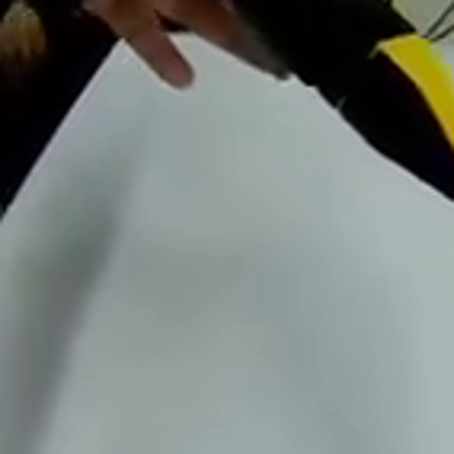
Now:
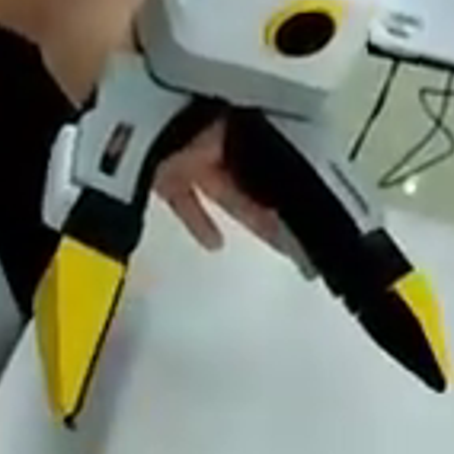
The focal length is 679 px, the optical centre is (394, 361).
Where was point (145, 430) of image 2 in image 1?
[129, 289]
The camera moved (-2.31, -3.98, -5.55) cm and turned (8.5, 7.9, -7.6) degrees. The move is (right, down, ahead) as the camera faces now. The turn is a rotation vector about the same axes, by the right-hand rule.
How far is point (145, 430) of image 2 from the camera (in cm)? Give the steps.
In image 1: (129, 289)
Lens distortion: too large to triangulate
Depth ~ 29.9 cm
